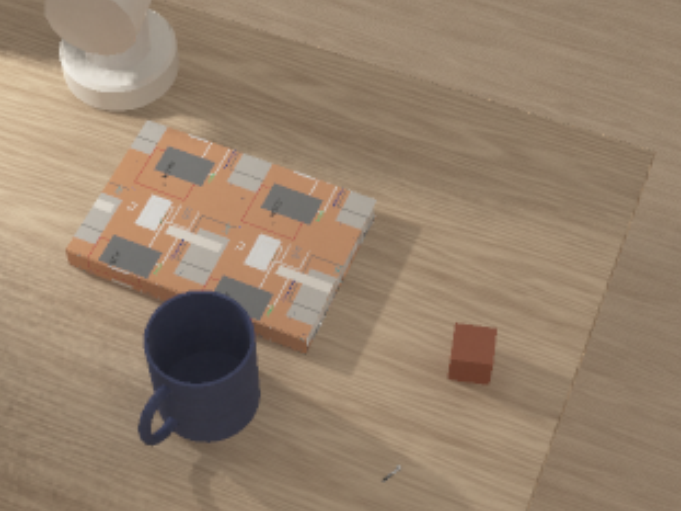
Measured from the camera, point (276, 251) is 124 centimeters away.
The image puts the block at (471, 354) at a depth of 117 centimeters.
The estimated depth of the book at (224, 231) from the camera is 125 centimeters.
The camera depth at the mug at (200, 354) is 121 centimeters.
